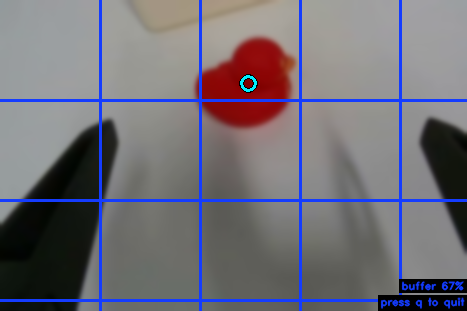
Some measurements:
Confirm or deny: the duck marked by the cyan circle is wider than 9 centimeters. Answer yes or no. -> No
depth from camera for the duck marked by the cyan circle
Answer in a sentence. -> The duck marked by the cyan circle sits 21.0 centimeters from the camera.
